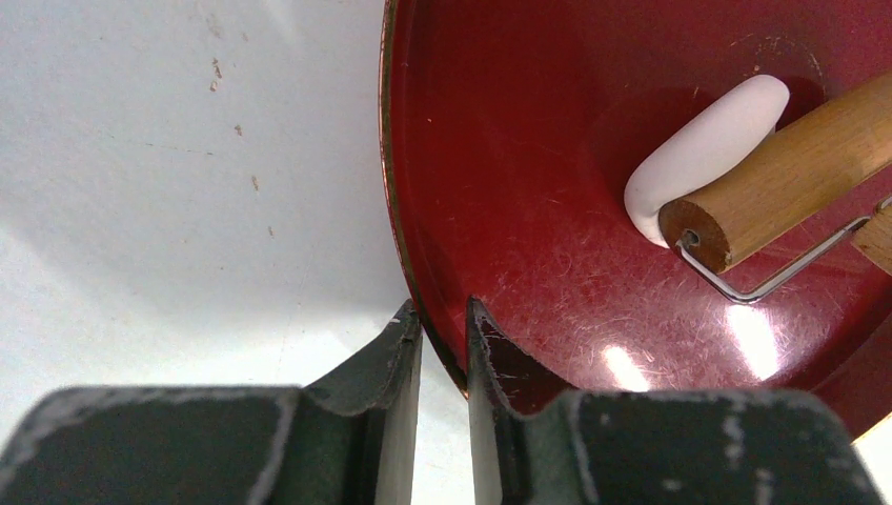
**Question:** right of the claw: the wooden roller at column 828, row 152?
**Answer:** yes

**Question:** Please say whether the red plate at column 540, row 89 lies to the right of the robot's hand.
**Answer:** yes

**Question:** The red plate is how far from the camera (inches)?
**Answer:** approx. 5.7 in

